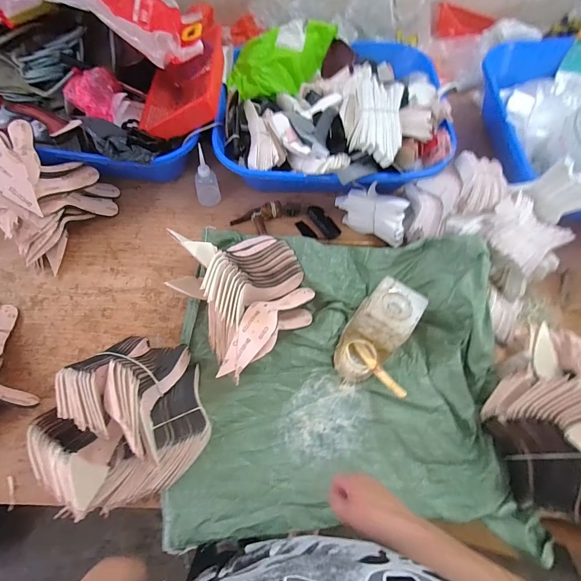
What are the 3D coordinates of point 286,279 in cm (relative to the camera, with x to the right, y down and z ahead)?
(-1.5, -2.5, 74.0)

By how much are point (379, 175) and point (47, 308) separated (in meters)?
0.850

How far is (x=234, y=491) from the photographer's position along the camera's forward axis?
0.619m

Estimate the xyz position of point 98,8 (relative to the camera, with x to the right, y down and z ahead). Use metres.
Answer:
(-0.424, -0.619, 0.681)

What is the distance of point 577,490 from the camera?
56.7cm

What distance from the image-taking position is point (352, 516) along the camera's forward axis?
0.477 m

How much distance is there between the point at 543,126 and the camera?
2.824 ft

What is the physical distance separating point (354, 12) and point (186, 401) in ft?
4.075

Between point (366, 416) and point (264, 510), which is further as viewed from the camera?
point (366, 416)

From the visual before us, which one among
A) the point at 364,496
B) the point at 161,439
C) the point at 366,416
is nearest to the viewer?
the point at 364,496

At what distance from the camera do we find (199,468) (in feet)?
2.081

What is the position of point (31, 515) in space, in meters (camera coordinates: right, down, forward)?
(-0.940, 0.812, 1.104)

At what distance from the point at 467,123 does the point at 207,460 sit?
4.181ft

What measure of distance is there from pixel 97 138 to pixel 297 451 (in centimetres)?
77.7

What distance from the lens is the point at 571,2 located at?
118.3 centimetres

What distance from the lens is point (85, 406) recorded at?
52.4 cm

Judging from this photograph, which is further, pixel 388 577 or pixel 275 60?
pixel 275 60

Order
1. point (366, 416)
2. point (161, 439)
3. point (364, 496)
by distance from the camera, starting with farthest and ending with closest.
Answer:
1. point (366, 416)
2. point (161, 439)
3. point (364, 496)

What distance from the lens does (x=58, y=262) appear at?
77.8 centimetres

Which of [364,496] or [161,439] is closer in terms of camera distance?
[364,496]

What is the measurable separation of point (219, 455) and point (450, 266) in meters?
0.637

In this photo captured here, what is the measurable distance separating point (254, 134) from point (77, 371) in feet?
2.114

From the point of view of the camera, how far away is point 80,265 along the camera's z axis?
0.796 metres
